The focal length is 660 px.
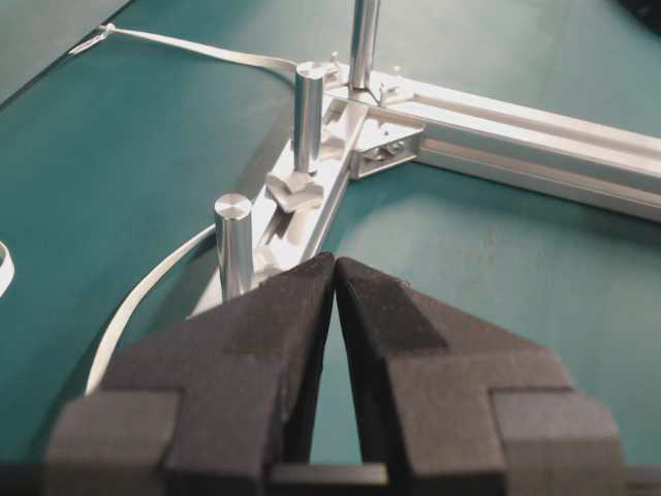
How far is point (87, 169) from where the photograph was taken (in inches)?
13.92

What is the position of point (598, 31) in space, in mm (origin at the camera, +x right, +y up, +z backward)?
(211, 160, -492)

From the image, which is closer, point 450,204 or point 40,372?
point 40,372

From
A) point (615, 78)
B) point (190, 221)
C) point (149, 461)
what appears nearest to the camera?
point (149, 461)

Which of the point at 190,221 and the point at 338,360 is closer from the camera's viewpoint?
the point at 338,360

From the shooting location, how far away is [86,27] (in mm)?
448

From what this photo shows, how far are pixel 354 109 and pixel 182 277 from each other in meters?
0.129

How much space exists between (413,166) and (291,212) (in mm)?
102

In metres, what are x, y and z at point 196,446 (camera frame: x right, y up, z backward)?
(-0.017, -0.028, -0.089)

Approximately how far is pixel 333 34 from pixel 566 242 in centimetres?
22.7

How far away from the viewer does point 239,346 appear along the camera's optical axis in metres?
0.101

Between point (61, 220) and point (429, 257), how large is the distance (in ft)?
0.602

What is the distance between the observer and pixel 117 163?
0.358 metres

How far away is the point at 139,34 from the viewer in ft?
1.474

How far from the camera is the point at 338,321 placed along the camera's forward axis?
0.293 meters

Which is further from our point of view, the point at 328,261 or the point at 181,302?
the point at 181,302

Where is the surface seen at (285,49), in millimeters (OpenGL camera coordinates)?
(-23, 133, -448)

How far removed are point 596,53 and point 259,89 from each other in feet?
0.806

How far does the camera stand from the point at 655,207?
0.335 m

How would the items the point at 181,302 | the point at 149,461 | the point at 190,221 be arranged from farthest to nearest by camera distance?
the point at 190,221, the point at 181,302, the point at 149,461

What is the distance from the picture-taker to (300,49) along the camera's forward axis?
1.470 feet

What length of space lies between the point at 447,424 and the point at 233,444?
1.14 inches

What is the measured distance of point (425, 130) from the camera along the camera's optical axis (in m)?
0.351
